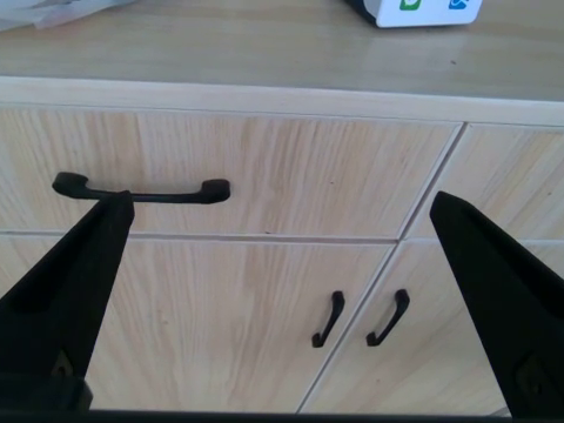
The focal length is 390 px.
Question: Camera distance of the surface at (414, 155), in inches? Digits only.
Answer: 11.3

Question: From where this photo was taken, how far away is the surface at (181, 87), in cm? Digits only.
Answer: 23.1

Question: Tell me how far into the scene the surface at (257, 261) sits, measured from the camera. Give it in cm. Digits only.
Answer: 36.0

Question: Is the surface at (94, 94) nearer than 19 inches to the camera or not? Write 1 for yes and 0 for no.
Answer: 1

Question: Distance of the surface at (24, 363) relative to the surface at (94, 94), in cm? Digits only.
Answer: 20.1

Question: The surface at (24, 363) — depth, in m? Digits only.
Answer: 0.065

